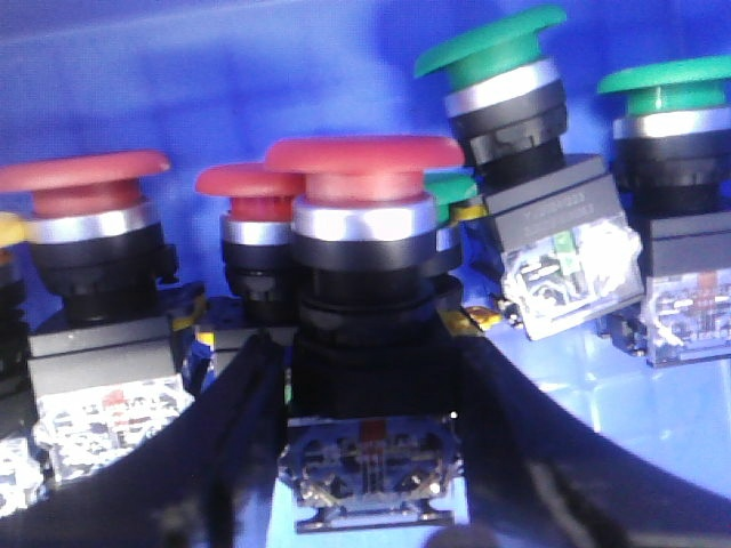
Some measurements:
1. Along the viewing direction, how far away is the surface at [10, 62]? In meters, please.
0.149
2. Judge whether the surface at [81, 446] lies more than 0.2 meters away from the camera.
no
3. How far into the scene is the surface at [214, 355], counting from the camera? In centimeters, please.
13.0
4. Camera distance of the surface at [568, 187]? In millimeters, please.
137
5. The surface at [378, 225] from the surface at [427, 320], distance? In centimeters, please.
2.3
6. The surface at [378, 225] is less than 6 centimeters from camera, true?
no
